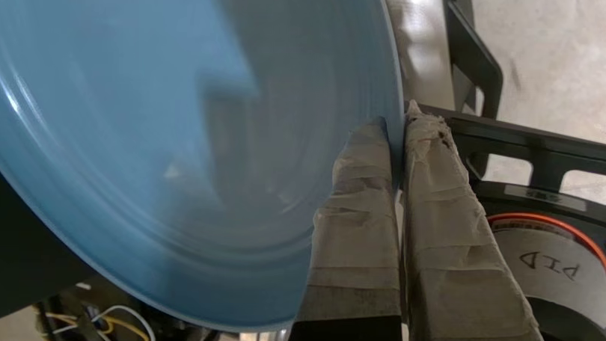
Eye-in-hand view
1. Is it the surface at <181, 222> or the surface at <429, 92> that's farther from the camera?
the surface at <429, 92>
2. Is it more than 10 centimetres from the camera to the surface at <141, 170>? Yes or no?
yes
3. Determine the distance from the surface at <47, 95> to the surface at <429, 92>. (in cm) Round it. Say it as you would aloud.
thirty-eight centimetres
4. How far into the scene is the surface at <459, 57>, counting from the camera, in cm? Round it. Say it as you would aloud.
forty-seven centimetres
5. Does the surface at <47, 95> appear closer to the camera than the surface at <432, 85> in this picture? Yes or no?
yes
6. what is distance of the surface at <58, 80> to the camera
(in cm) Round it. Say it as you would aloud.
twenty-two centimetres
